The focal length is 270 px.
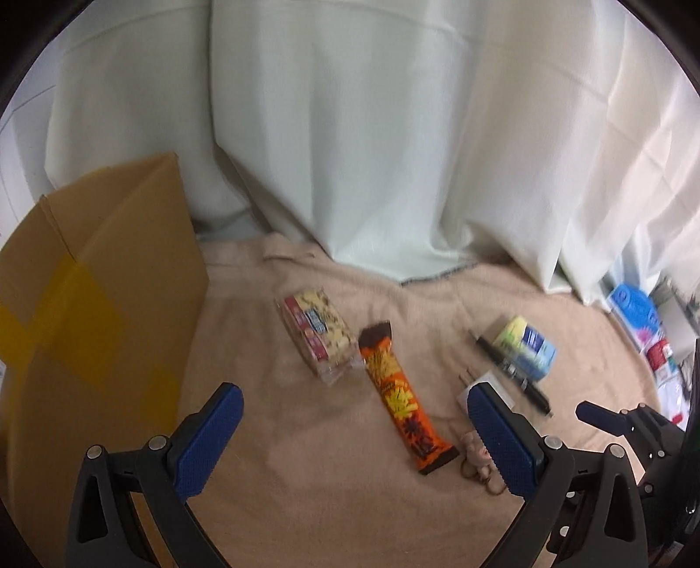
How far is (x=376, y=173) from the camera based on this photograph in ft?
0.839

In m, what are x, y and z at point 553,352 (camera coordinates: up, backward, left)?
(-0.053, -0.238, -0.223)

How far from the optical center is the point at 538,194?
20.8cm

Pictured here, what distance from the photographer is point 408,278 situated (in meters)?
0.309

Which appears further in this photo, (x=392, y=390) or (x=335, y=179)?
(x=335, y=179)

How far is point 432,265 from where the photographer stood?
335 mm

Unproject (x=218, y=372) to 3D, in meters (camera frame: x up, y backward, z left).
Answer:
(-0.062, -0.219, 0.124)

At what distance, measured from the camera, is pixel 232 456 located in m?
0.176

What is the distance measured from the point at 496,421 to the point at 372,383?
0.162m

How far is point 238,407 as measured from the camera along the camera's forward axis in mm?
98

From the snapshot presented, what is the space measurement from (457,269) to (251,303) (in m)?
0.256

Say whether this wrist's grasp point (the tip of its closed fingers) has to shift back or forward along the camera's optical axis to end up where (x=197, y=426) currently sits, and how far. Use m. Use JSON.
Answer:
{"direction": "back", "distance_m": 0.060}

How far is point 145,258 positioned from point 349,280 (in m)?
0.211

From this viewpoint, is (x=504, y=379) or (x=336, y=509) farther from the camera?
(x=504, y=379)

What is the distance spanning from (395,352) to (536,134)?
0.254 metres

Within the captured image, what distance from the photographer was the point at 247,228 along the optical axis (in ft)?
1.056

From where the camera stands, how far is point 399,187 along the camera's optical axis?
27.6 cm

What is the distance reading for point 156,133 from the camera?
0.159 meters

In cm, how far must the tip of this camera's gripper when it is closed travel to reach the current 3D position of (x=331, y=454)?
10.5

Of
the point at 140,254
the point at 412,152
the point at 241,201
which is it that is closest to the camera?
the point at 140,254

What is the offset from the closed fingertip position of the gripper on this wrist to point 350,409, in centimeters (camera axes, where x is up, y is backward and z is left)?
(-5.4, -8.6, 0.3)

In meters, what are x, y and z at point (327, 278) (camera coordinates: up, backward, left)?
(0.030, -0.303, 0.030)

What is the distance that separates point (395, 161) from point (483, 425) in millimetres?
253

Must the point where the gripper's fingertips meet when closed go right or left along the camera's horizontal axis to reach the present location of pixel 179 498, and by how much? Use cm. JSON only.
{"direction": "left", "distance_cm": 4.3}

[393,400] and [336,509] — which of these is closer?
[336,509]

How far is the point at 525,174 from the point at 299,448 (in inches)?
12.63

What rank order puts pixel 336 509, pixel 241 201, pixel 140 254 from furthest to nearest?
pixel 241 201, pixel 336 509, pixel 140 254
